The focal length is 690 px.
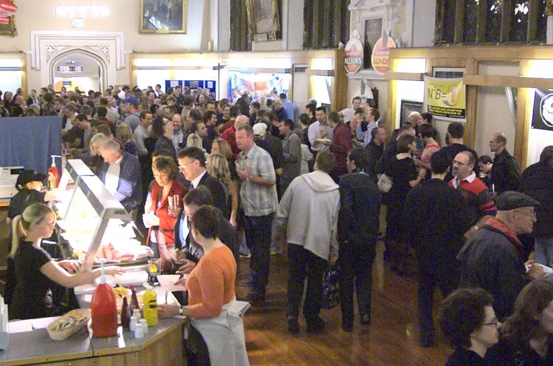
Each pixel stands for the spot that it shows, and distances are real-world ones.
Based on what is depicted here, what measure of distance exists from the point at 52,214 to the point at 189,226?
124cm

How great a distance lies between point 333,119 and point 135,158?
12.9ft

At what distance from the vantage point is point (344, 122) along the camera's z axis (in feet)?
35.5

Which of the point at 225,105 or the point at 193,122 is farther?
the point at 225,105

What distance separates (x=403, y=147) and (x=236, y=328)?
14.5ft

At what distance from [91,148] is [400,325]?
151 inches

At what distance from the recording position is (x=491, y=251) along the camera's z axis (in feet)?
13.6

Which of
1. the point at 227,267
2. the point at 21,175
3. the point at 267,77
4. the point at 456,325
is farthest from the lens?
the point at 267,77

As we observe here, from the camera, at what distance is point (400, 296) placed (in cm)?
715

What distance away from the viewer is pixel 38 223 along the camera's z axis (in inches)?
159

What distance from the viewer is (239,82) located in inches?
789

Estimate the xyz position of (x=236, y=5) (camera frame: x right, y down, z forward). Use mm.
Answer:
(-1237, -5471, 21251)

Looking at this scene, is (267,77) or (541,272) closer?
(541,272)

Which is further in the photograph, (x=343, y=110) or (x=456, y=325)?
(x=343, y=110)

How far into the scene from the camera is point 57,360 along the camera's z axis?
3.39 metres

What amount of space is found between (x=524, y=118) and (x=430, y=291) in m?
4.10

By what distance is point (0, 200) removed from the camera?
25.2 ft

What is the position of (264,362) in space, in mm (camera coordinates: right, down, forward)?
(-99, 1439, 5508)

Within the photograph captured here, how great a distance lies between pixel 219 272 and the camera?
3834mm

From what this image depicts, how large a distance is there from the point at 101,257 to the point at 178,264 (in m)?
0.57

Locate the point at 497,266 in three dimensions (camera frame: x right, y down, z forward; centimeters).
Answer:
(130, 49, 412)

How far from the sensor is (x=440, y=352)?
5.79 m

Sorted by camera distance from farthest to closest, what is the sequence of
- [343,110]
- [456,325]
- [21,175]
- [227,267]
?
[343,110] > [21,175] > [227,267] > [456,325]
